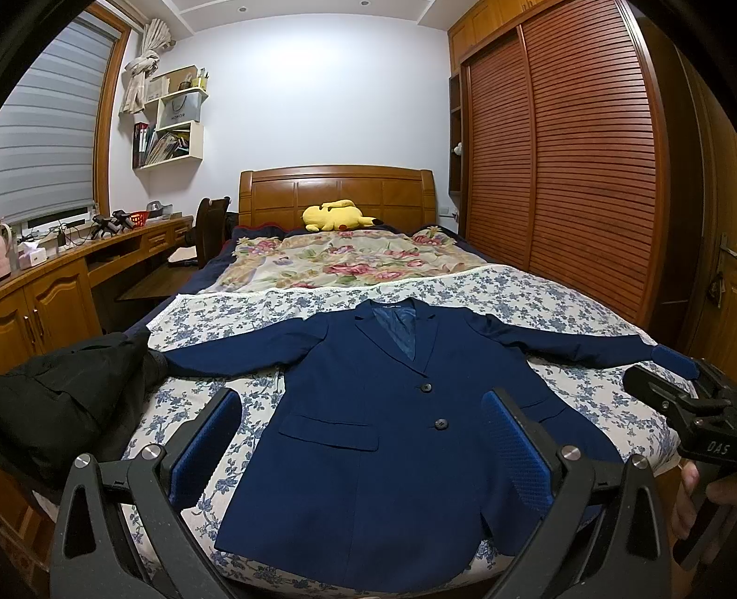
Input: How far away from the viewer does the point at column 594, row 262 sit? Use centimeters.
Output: 75.1 cm.
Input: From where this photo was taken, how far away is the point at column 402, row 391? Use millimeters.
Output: 408 mm.
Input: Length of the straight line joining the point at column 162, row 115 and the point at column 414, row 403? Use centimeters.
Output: 225.4 cm.
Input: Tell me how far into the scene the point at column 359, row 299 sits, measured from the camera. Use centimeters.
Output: 80.4 cm.
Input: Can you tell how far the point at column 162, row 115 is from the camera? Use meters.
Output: 1.297 m.
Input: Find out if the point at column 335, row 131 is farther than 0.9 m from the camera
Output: Yes.
